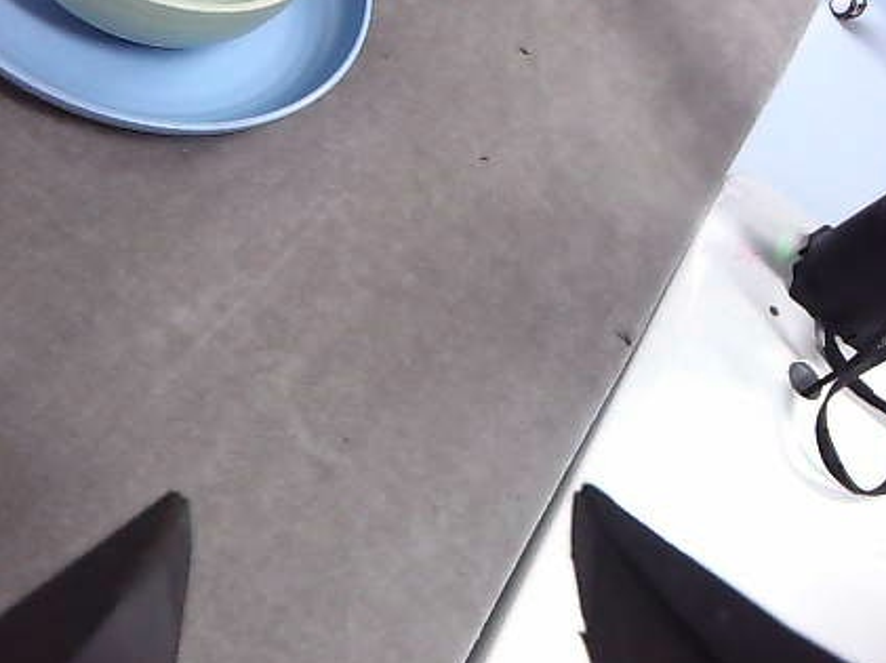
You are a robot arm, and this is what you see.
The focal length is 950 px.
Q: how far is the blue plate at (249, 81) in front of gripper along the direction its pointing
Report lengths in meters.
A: About 0.304 m.
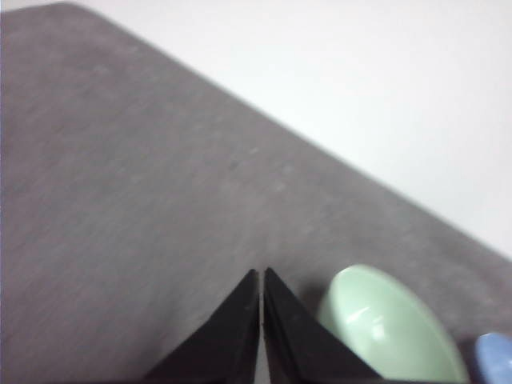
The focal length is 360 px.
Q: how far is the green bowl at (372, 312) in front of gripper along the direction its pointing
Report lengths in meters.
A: About 0.190 m.
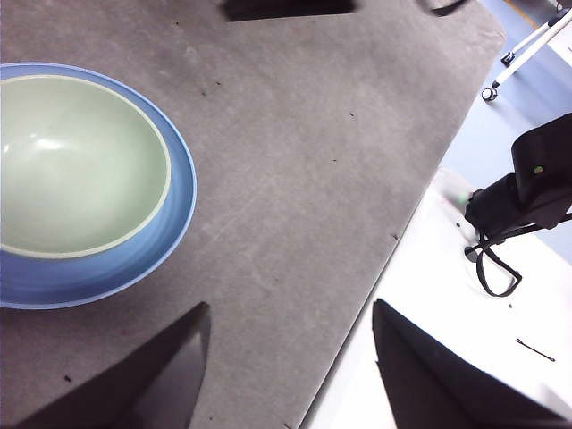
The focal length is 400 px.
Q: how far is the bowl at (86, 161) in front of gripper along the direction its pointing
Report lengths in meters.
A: About 0.206 m.
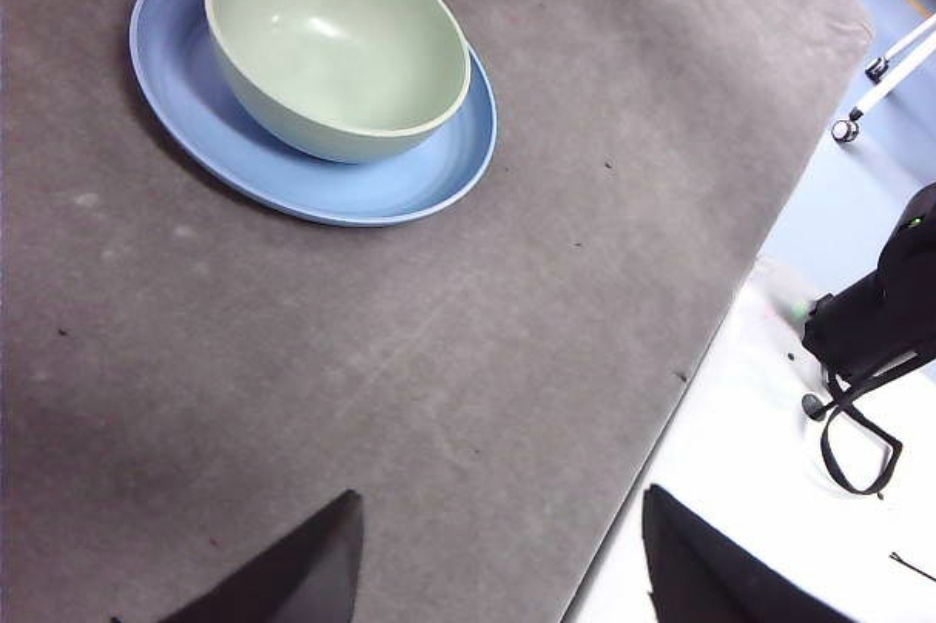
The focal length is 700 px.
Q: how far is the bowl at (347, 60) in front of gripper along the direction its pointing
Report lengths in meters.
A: About 0.356 m.
